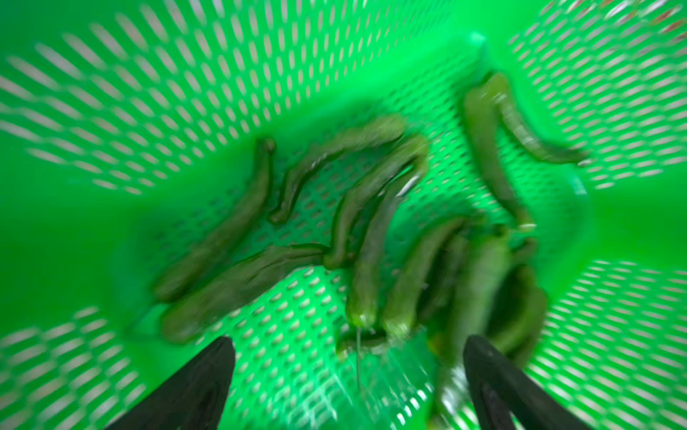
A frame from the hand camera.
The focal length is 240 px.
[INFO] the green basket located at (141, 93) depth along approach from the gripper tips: 0.04 m
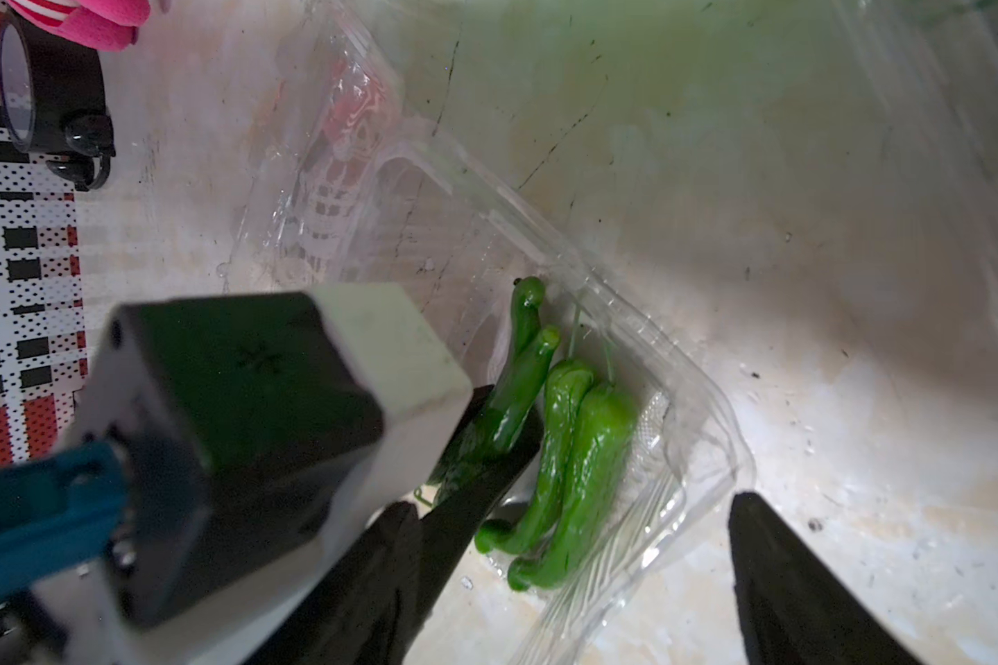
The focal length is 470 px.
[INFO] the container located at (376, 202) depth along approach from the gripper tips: 0.16 m
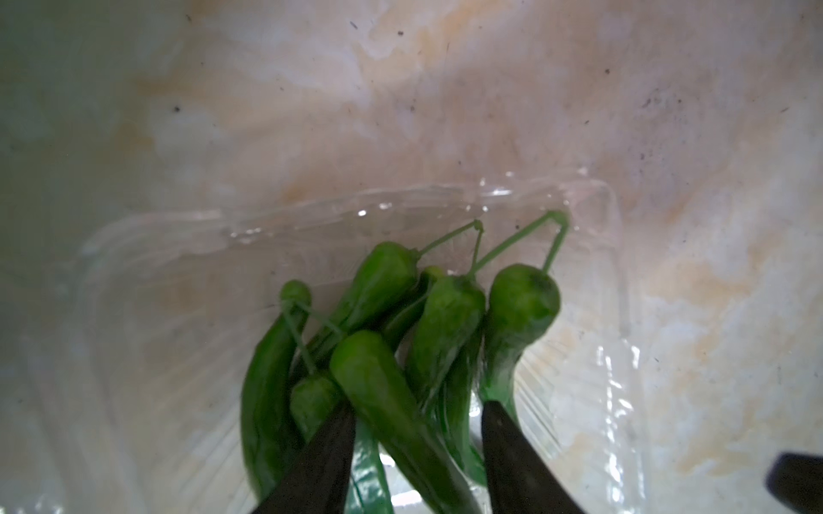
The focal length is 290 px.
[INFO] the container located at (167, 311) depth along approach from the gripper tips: 0.03 m
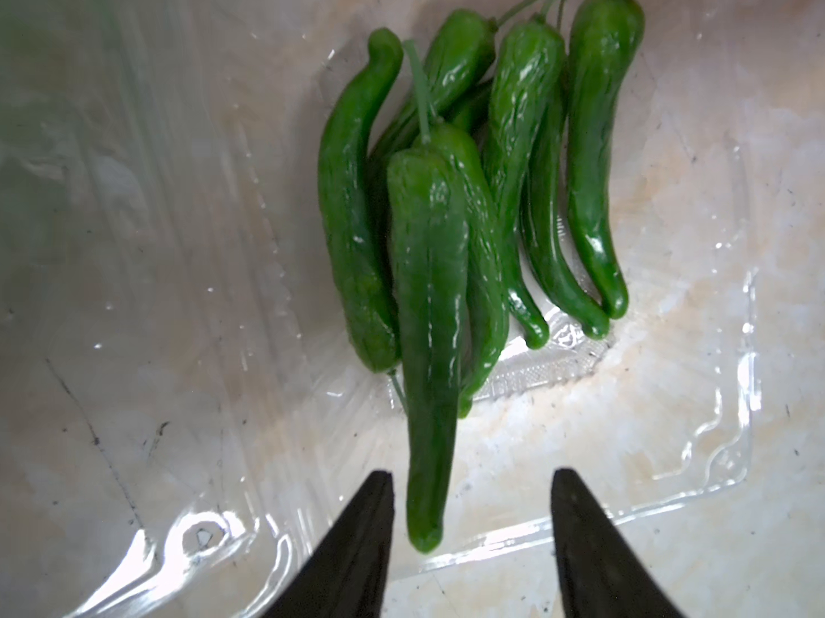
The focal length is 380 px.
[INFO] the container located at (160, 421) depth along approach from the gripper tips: 0.05 m
